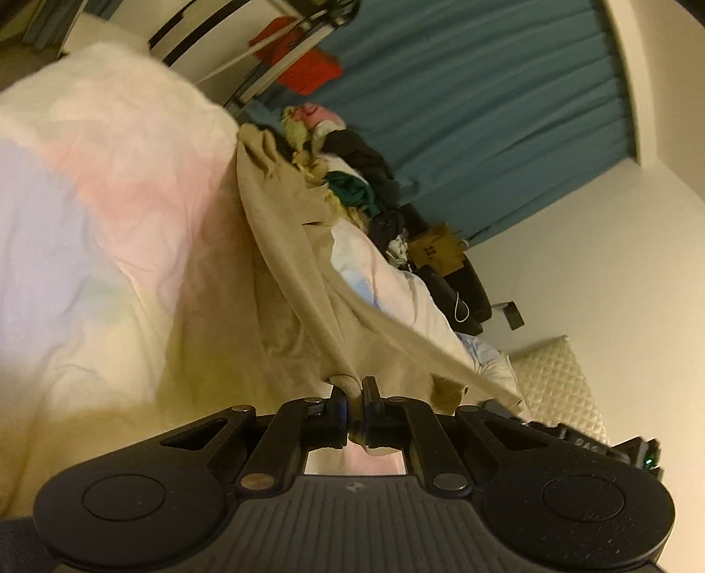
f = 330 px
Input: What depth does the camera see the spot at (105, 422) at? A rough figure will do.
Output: 18cm
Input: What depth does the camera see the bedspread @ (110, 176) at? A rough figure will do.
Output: 27cm
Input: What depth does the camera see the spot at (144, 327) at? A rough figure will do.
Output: 25cm
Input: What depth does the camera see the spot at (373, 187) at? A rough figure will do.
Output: 130cm
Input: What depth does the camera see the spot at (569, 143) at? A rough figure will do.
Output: 150cm
